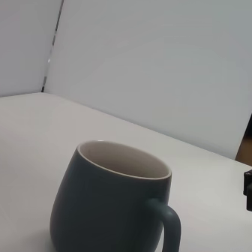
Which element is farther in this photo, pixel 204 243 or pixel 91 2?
pixel 91 2

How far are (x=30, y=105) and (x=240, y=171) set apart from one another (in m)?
0.378

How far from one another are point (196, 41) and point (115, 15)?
15.9 centimetres

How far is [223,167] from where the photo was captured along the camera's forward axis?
2.483 ft

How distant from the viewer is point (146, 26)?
83.9 centimetres

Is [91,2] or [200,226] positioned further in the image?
[91,2]

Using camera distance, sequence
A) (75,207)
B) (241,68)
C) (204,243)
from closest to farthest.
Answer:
(75,207), (204,243), (241,68)

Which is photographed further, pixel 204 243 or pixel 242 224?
pixel 242 224

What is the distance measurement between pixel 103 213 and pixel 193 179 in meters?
0.332

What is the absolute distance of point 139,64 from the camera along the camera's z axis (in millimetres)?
856

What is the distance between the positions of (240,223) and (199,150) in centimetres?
28.9

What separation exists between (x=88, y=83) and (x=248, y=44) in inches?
12.28

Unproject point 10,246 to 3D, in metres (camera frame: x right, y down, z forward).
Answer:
(-0.092, 0.096, 0.371)

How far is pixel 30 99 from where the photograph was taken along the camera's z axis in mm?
849

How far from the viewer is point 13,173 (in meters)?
0.510

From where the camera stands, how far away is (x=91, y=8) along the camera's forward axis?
2.865ft

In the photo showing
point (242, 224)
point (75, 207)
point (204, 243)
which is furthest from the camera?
point (242, 224)

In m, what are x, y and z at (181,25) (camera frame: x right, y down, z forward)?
(0.099, -0.179, 0.815)

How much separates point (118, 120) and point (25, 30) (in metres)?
0.227

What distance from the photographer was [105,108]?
35.27 inches

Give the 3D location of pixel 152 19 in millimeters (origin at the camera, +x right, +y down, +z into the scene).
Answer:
(48, -191, 833)

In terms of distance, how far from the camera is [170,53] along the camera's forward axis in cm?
83.0

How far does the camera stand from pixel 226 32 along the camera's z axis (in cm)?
78.9
